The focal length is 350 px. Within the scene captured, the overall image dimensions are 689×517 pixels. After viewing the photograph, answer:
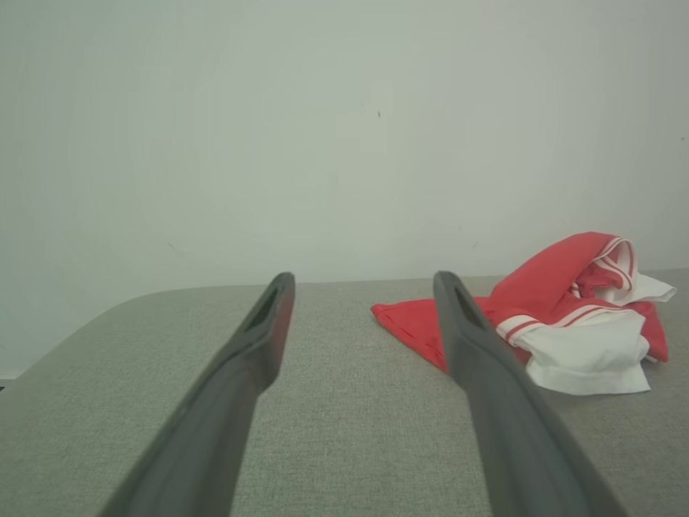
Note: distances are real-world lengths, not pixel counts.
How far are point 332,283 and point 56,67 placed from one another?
23.82 inches

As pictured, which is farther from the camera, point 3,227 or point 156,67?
point 3,227

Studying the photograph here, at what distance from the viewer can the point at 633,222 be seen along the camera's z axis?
0.655 m

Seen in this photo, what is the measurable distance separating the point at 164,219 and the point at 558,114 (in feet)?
2.455

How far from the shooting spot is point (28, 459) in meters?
0.262

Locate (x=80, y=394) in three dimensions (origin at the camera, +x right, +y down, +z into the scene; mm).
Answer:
(-257, 132, 332)

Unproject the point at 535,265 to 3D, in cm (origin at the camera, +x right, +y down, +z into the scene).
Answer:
(20.0, 0.7, 35.3)

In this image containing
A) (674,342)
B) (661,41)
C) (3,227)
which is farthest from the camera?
(3,227)

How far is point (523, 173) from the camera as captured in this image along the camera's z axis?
633 millimetres

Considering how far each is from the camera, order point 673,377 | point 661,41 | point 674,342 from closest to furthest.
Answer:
point 673,377
point 674,342
point 661,41

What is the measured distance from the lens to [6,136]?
635mm

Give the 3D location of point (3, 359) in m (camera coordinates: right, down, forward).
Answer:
(-0.792, 0.234, 0.788)

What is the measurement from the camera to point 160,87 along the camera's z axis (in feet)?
1.991

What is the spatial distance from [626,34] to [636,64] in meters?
0.055

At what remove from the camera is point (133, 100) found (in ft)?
2.012

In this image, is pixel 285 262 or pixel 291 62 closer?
pixel 291 62

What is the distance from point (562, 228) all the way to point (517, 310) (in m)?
0.465

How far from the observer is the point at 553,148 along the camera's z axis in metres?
0.617

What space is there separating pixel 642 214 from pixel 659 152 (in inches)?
4.63

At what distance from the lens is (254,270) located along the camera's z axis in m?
0.702

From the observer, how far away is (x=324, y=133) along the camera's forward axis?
2.040ft

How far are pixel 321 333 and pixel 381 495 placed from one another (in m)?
0.189

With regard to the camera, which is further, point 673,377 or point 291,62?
point 291,62
